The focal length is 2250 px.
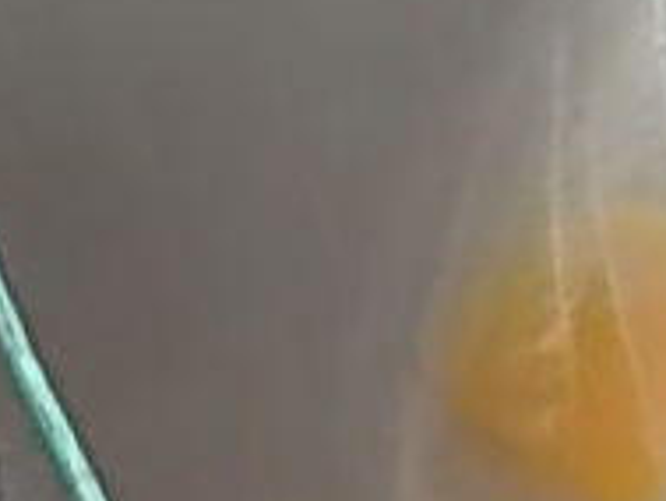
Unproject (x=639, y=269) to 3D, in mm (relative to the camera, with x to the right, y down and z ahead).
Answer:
(42, 3, 311)

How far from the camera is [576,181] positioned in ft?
1.003

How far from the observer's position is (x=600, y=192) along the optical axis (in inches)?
12.00

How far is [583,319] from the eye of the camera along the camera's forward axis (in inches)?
12.30

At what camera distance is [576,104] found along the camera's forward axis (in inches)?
11.97

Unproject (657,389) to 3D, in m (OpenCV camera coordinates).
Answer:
(0.045, 0.019, 0.319)

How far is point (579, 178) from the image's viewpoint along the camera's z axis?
30.6cm

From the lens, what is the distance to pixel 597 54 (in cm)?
30.1

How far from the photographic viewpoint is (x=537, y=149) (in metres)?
0.311

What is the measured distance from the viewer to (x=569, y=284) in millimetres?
311

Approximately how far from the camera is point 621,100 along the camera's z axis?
0.300 m
